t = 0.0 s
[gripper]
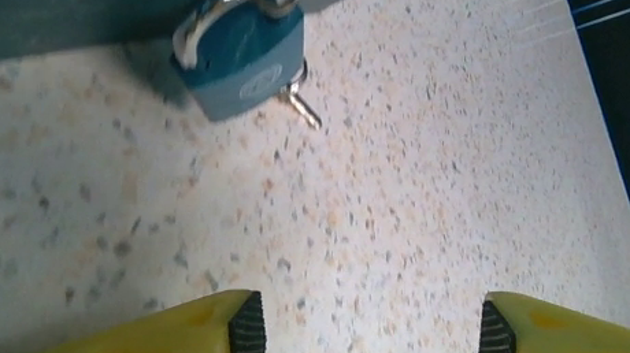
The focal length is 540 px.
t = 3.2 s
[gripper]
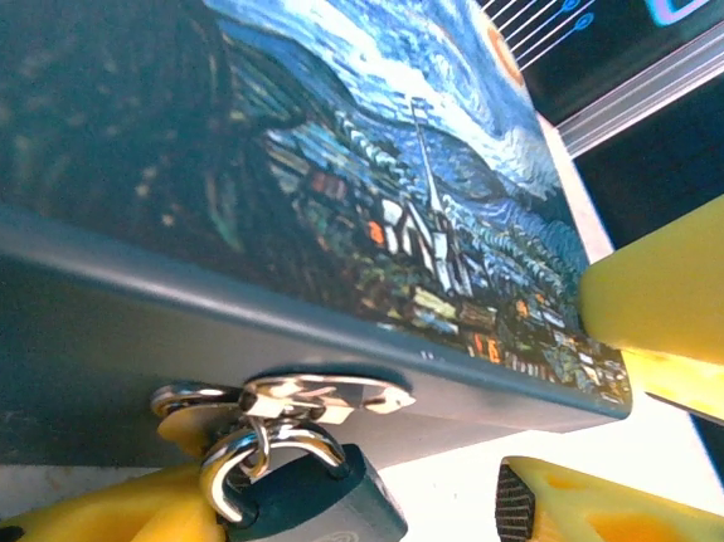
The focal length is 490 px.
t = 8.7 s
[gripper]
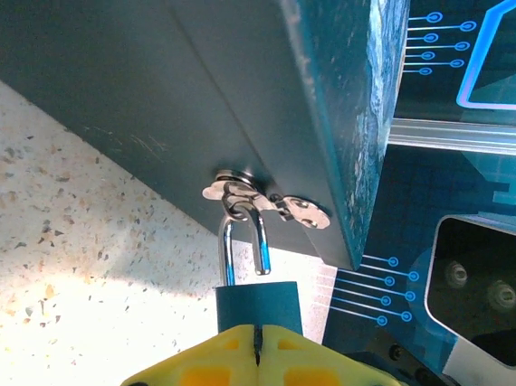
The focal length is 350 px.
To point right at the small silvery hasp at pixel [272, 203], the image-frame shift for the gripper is up.
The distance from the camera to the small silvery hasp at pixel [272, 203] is ten centimetres.
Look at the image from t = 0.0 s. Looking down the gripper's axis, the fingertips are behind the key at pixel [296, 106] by six centimetres.
